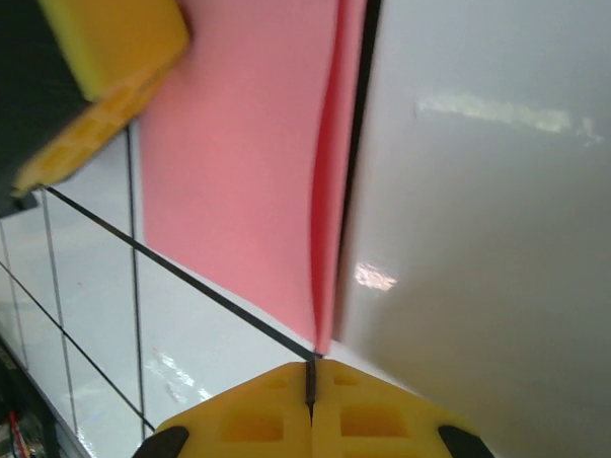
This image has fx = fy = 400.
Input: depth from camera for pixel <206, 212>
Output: ~13.1 cm.
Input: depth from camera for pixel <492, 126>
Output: ~7.2 cm.
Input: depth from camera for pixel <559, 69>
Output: ~6.4 cm.
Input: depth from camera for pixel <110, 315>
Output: ~20.3 cm.
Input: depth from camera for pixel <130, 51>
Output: ~9.7 cm.
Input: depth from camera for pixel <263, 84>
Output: ~10.4 cm.
